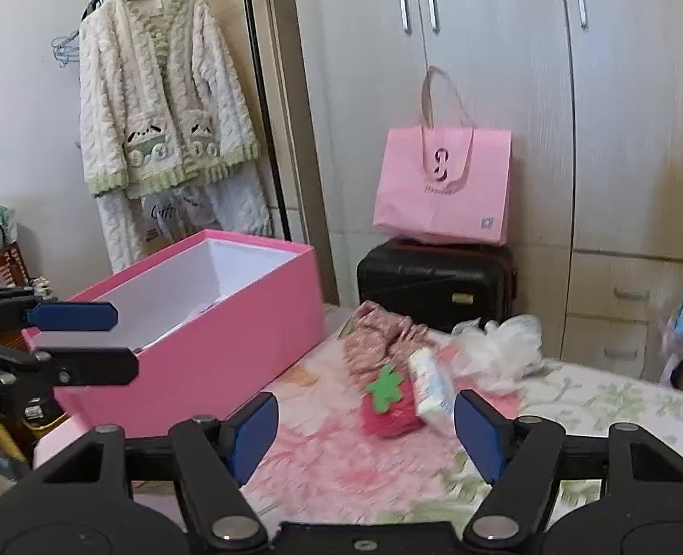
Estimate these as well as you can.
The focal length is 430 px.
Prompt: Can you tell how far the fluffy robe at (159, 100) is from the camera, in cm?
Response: 113.7 cm

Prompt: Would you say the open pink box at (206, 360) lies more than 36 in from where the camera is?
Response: no

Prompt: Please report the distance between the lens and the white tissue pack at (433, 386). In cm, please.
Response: 34.9 cm

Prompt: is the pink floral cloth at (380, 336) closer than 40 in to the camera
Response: yes

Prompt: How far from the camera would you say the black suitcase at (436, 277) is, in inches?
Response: 38.3 in

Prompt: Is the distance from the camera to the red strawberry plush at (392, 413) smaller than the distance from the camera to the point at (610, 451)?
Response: no

